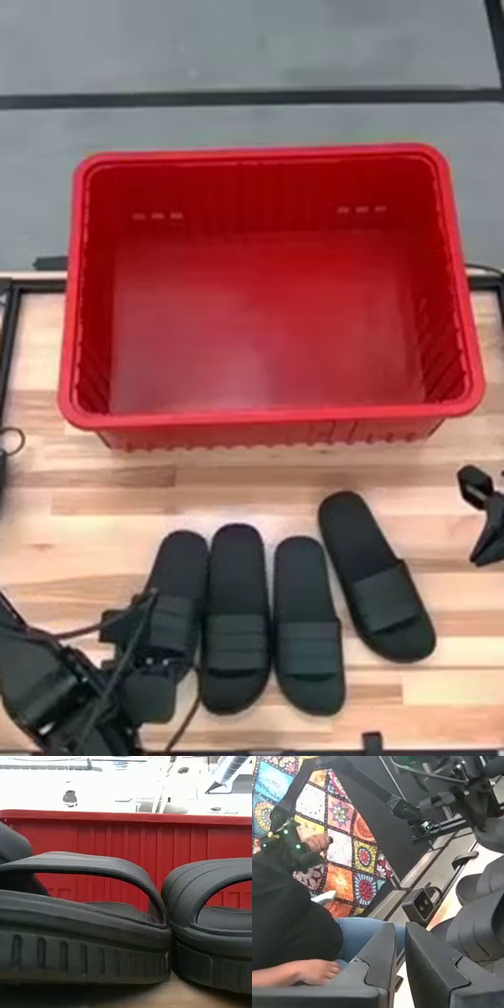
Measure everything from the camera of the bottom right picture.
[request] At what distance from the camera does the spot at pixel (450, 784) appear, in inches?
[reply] ~18.3 inches.
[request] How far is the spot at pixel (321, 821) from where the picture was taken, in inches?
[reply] ~90.5 inches.
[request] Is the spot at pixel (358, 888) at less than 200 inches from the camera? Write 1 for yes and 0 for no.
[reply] 1
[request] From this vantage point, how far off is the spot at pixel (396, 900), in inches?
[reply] ~106.3 inches.
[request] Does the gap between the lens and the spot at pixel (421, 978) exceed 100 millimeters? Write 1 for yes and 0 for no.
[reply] 0
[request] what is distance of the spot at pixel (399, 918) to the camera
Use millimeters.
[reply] ~2380 millimeters.
